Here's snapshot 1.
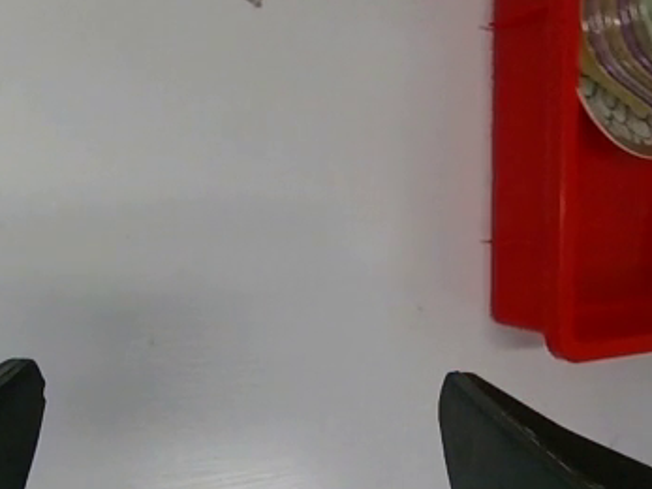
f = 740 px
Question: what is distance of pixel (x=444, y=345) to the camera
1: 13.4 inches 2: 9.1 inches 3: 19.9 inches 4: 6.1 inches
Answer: 3

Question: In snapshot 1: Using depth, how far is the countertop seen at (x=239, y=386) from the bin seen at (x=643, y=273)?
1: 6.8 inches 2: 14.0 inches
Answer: 2

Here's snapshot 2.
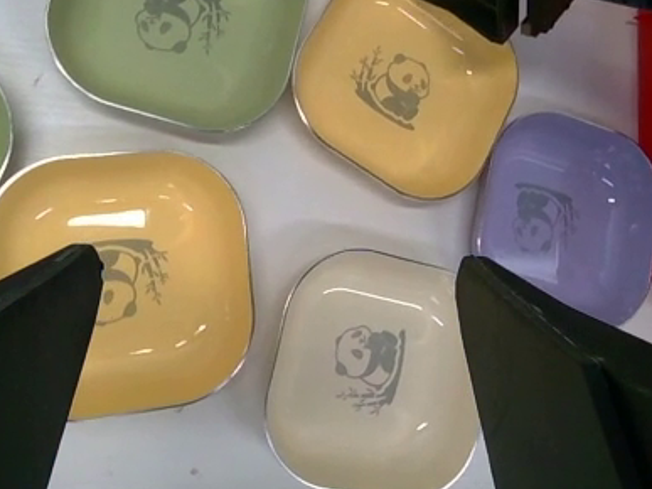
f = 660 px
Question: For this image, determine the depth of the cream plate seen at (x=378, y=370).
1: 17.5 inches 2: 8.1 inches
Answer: 1

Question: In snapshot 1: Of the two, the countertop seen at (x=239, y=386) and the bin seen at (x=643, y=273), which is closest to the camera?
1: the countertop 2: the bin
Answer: 1

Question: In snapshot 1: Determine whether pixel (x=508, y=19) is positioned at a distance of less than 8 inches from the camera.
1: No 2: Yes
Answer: 1

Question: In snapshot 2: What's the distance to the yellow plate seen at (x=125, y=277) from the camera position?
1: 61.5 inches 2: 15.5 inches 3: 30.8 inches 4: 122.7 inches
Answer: 2

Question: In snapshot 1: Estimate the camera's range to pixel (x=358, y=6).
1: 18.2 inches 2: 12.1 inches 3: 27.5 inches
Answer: 1

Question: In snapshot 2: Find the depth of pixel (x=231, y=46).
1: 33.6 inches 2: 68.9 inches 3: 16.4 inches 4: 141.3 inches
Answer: 3

